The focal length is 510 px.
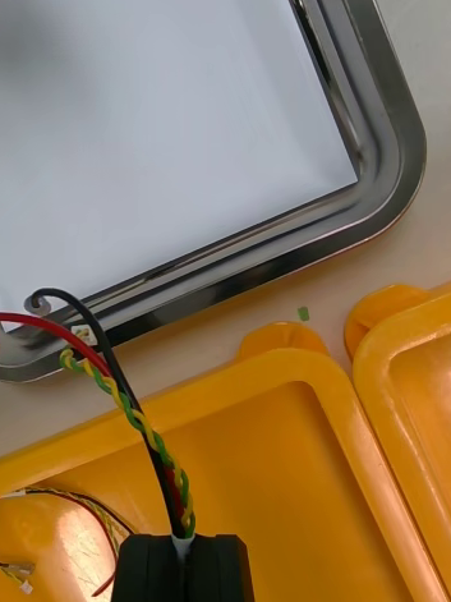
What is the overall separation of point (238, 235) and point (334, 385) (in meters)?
0.094

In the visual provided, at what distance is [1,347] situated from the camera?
0.274 meters

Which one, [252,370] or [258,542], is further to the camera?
[258,542]

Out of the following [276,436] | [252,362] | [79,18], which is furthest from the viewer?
[276,436]

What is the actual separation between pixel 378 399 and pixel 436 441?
0.313ft

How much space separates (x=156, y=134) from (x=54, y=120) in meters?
0.055

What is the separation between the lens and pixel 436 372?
0.278 m

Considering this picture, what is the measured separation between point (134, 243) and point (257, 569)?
8.48 inches

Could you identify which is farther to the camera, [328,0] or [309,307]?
[309,307]

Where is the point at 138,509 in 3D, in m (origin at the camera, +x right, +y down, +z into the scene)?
(-0.054, 0.131, 0.311)

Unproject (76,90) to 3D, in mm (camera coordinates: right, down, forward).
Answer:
(-77, -109, 255)

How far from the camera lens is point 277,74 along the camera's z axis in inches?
9.74

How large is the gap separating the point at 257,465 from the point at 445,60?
0.233 meters

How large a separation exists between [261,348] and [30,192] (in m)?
0.152

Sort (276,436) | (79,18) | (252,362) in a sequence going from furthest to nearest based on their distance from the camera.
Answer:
1. (276,436)
2. (79,18)
3. (252,362)

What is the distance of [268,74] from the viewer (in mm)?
248

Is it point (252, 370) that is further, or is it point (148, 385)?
point (148, 385)

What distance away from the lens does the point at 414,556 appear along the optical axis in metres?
0.232

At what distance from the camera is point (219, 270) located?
0.254 metres

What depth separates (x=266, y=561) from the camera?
1.027 ft

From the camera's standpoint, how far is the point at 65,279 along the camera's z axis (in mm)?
279

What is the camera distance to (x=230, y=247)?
0.869 feet

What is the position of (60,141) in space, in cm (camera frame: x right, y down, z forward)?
(-8.7, -8.5, 26.2)
